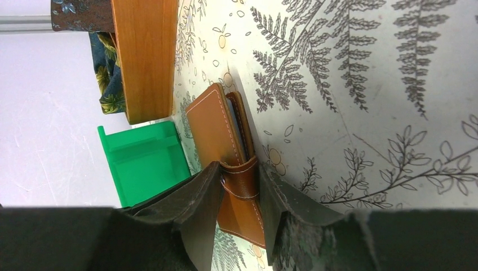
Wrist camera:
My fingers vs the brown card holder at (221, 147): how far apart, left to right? left by 0.012 m
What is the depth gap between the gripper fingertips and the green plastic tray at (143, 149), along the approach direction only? about 0.078 m
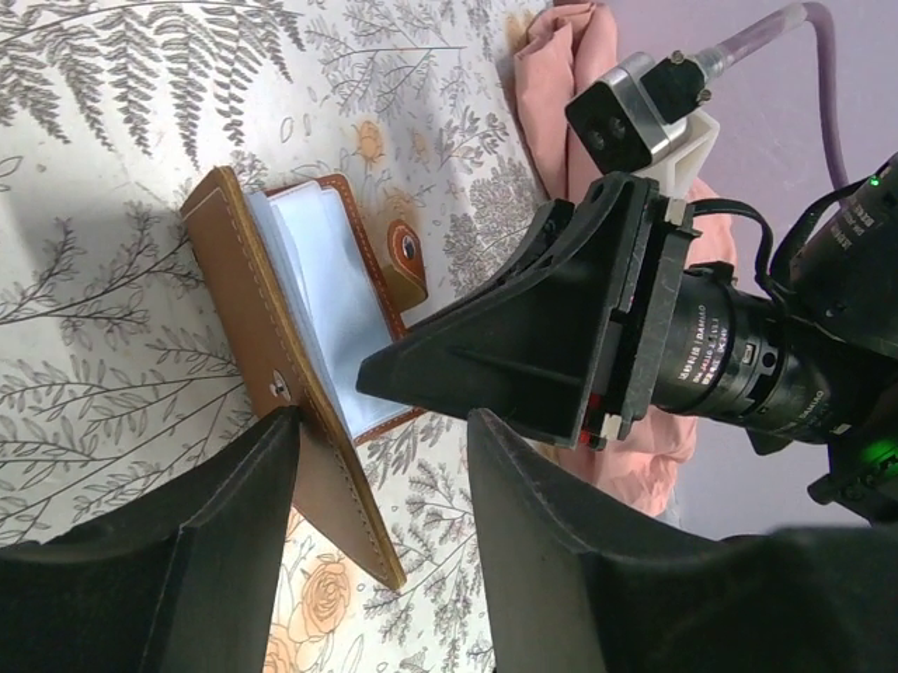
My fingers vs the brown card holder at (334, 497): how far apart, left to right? left by 0.013 m
